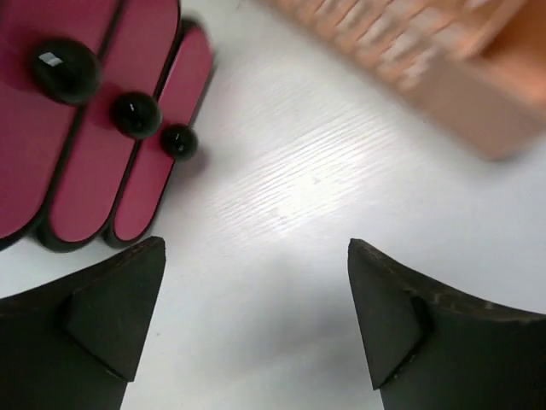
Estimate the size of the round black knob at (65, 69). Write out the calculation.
Actual size ≈ 2.8 cm
Endpoints: (65, 38), (65, 103)
Size in pixels = 103 - 38 = 65 px
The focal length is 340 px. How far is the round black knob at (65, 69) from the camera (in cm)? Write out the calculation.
Depth = focal length * actual size / size in pixels = 340 * 2.8 / 65 = 14.6 cm
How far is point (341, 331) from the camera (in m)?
0.262
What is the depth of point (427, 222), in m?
0.256
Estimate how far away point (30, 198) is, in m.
0.171
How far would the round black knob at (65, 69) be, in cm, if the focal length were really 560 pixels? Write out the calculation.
Depth = focal length * actual size / size in pixels = 560 * 2.8 / 65 = 24.1 cm
